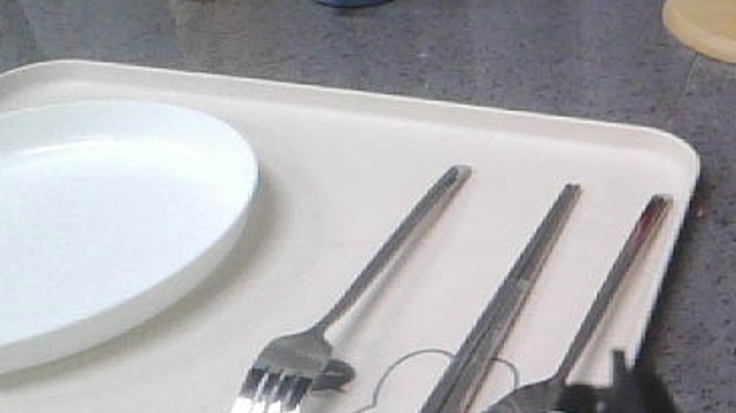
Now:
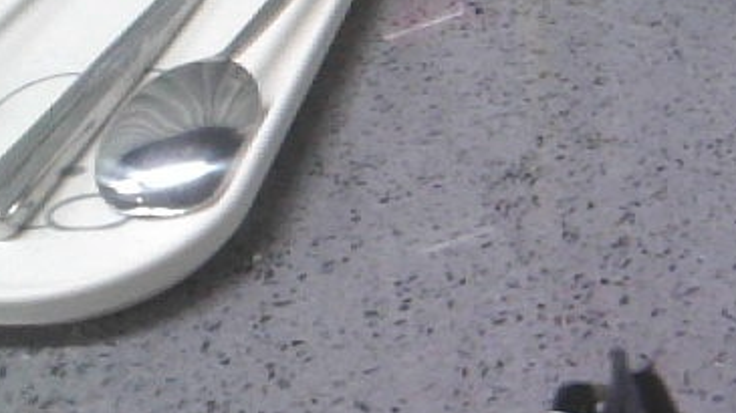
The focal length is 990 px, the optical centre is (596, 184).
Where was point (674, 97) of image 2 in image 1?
out of view
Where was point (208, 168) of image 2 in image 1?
out of view
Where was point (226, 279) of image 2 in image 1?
out of view
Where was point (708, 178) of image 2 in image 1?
out of view
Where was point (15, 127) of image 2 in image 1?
[399, 401]
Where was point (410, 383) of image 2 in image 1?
out of view
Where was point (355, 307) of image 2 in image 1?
out of view
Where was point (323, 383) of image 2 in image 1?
out of view
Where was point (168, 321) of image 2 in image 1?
out of view
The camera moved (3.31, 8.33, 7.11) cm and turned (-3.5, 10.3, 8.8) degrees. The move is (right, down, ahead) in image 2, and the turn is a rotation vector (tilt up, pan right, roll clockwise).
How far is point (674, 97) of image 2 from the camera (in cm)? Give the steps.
In image 1: out of view, so can't triangulate
Depth by eye ≈ 25.9 cm
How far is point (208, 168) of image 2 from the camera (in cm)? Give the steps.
In image 1: out of view, so can't triangulate
Depth by eye ≈ 23.0 cm
